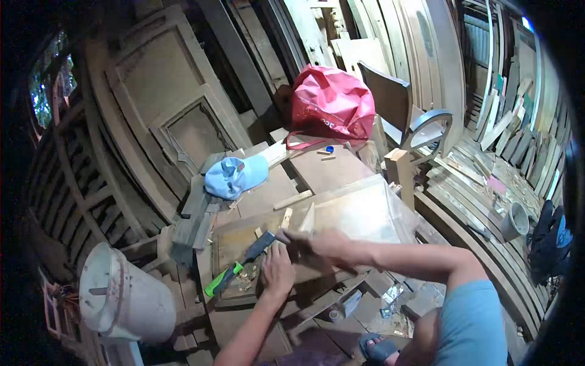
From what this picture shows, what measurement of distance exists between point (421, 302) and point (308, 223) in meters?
0.890

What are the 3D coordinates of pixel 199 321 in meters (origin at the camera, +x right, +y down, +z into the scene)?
(-0.287, 0.427, 0.431)

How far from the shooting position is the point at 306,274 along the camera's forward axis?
0.421 m

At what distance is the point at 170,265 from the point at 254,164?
0.558 m

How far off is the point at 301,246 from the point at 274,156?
431mm

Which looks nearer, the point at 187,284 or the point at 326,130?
the point at 187,284

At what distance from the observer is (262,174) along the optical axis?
2.348 feet

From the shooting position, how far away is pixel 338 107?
0.722m

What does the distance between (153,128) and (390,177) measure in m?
1.153

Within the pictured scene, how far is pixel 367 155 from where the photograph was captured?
79.2cm

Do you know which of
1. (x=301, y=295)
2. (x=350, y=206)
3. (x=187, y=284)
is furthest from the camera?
(x=187, y=284)

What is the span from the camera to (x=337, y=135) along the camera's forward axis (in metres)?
0.769

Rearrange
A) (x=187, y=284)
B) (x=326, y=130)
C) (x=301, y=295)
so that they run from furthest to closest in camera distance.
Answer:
(x=326, y=130)
(x=187, y=284)
(x=301, y=295)

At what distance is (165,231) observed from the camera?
0.813 m

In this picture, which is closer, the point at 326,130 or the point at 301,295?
the point at 301,295

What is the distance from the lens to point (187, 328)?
0.416m

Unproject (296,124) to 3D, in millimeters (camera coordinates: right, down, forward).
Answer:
(31, -286, 830)

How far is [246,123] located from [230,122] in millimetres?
216

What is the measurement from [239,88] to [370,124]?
2.473ft

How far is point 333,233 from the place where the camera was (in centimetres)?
37.6

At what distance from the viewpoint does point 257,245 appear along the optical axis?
1.656 feet

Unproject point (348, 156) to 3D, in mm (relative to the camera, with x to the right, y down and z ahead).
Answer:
(226, -117, 697)

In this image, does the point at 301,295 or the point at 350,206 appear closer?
the point at 301,295
